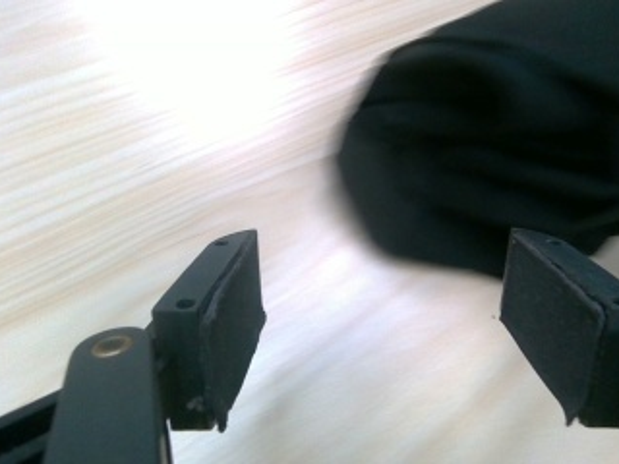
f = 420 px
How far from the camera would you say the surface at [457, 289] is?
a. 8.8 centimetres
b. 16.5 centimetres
b
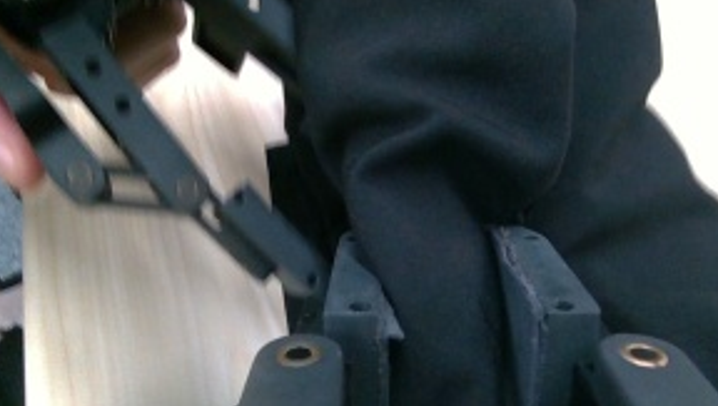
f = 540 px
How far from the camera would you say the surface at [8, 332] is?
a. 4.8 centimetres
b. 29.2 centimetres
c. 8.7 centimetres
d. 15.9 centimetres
b
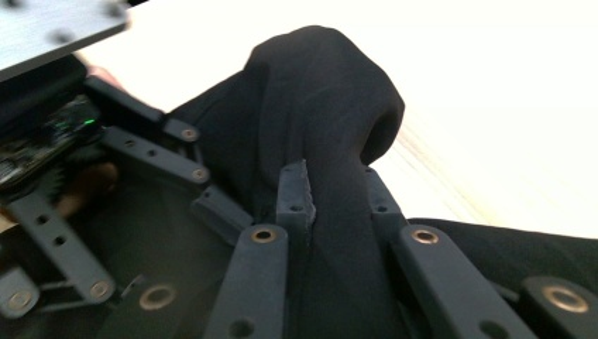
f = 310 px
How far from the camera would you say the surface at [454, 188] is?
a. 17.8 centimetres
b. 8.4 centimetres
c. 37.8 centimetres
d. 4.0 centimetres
a
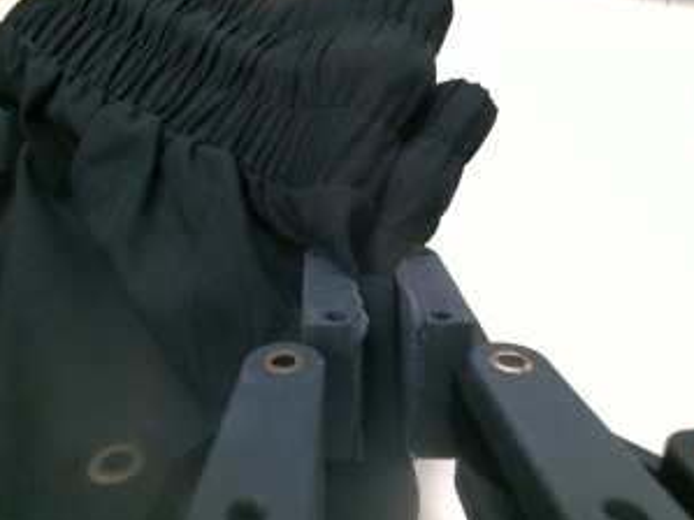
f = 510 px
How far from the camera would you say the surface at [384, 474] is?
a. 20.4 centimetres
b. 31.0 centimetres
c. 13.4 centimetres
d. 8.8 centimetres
d
